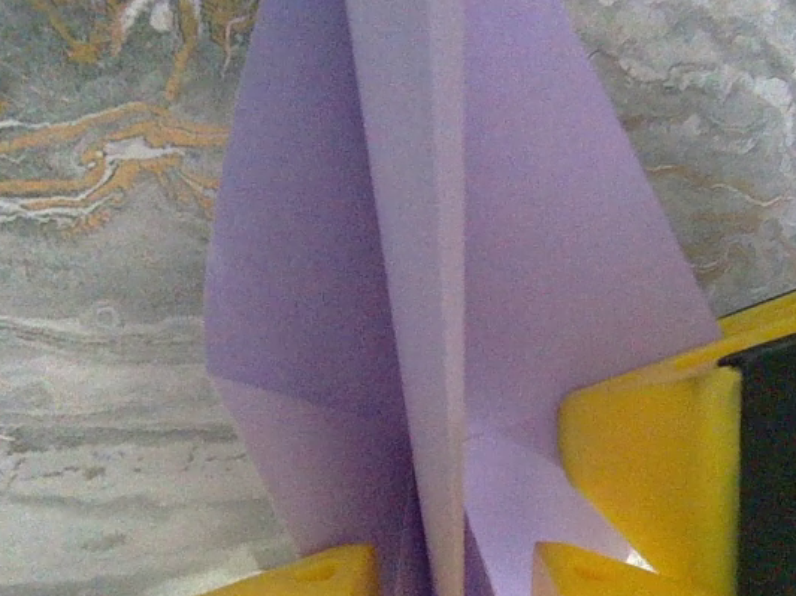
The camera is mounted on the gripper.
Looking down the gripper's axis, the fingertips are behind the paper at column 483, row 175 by 0.05 m.
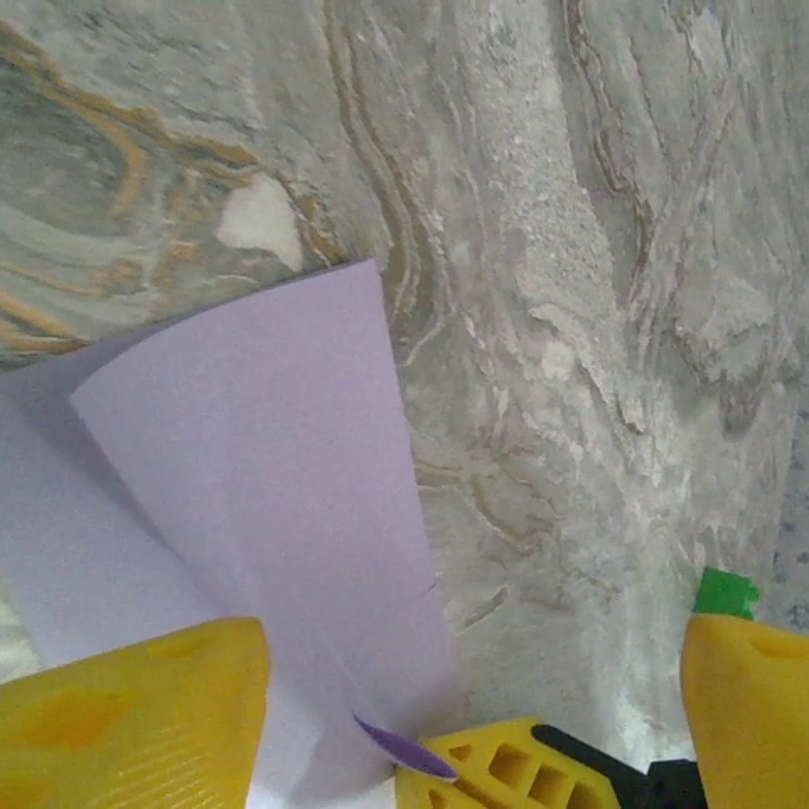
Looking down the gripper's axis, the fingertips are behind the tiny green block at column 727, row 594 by 0.26 m.
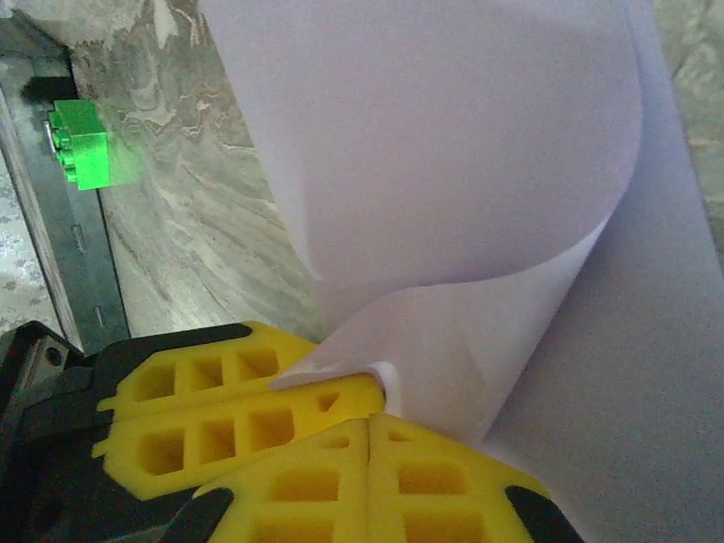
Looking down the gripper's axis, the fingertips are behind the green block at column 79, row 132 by 0.21 m.
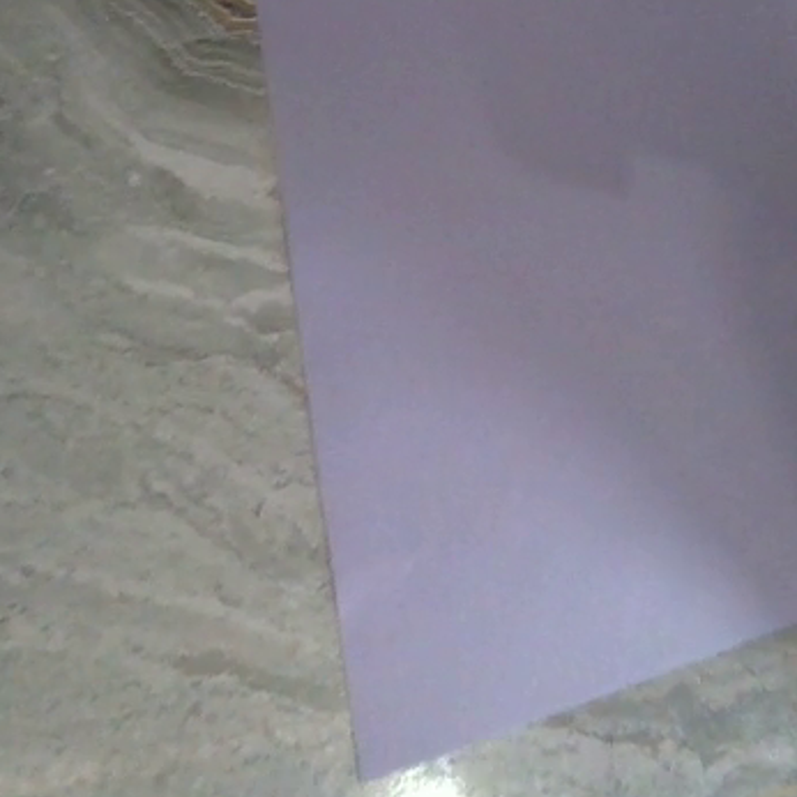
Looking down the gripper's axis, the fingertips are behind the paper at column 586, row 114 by 0.15 m.
